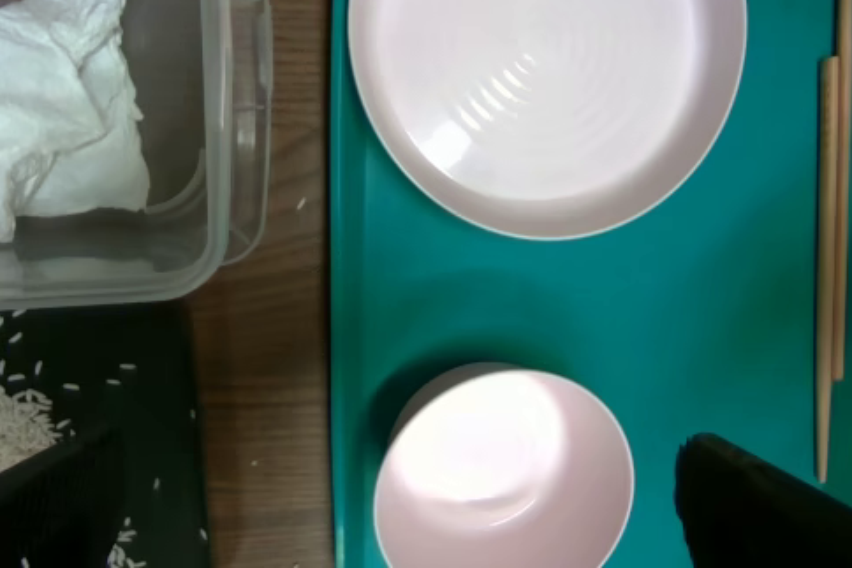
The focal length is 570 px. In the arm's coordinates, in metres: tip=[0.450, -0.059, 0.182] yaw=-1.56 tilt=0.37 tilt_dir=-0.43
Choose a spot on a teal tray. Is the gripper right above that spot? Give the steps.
Teal tray: pixel (657, 310)
Spot straight below the gripper: (341, 279)
Gap right in the image ≈ 0.168 m
Gap up in the image ≈ -0.020 m
Image right, in the arm's axes = (cos(yaw), sin(yaw)) = (cos(-1.56), sin(-1.56)) = (0.011, -1.000)
Image up, in the arm's axes = (-sin(yaw), cos(yaw)) = (1.000, 0.011)
Move = gap right × image right + gap up × image up = 0.168 × (0.011, -1.000) + (-0.020) × (1.000, 0.011) = (-0.018, -0.168) m
New position = tip + move = (0.450, -0.059) + (-0.018, -0.168) = (0.432, -0.227) m
Length of the move = √((-0.018)² + (-0.168)²) = 0.169 m
Lined up (within 0.02 m)? 0.169 ≥ 0.02, so no
